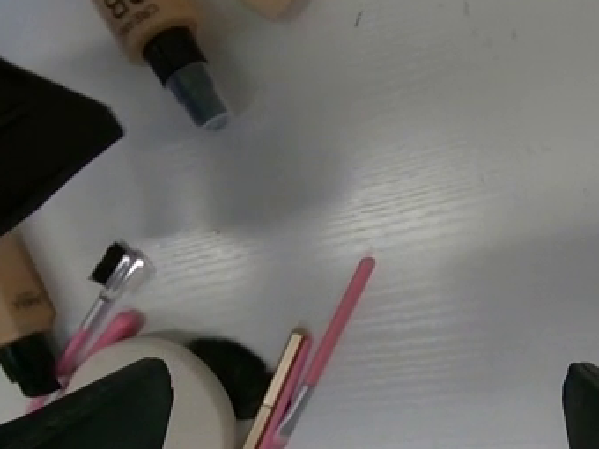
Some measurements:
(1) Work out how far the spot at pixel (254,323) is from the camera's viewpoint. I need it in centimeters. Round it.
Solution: 33 cm
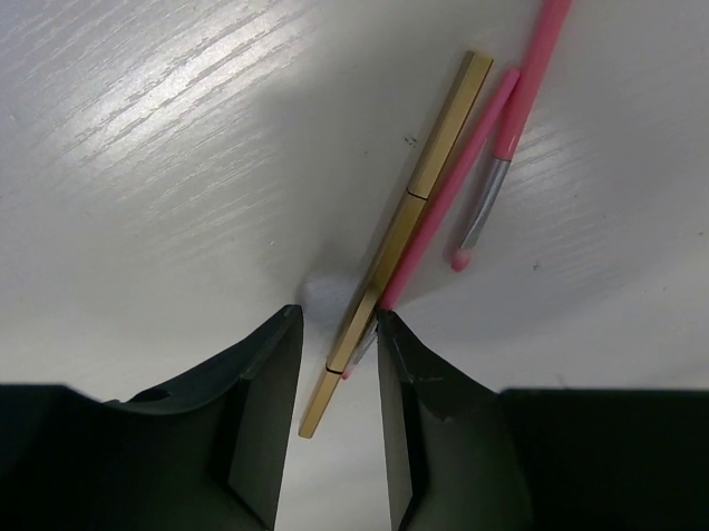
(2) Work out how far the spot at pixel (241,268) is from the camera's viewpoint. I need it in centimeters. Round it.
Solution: 14 cm
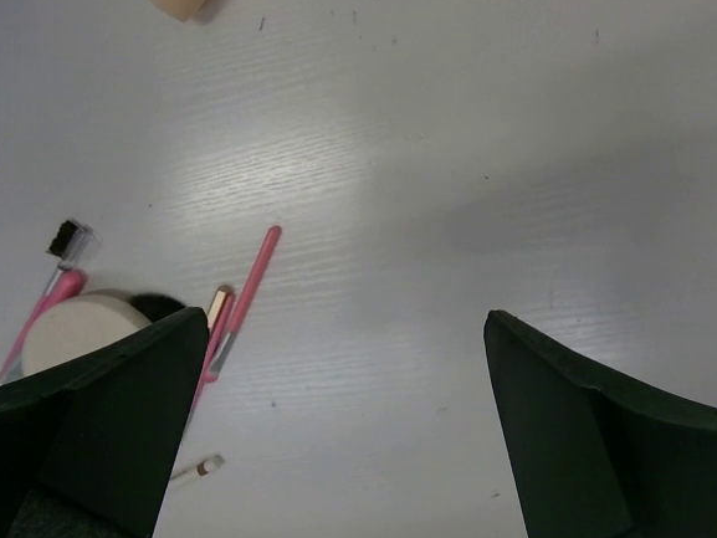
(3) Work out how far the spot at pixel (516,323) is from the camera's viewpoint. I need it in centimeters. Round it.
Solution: 13 cm
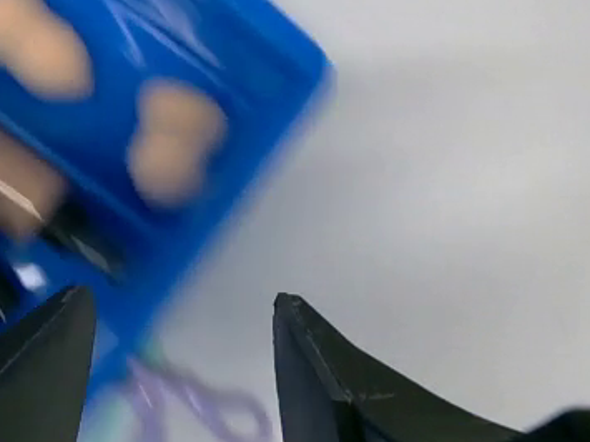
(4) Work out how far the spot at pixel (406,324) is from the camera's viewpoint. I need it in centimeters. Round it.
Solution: 35 cm
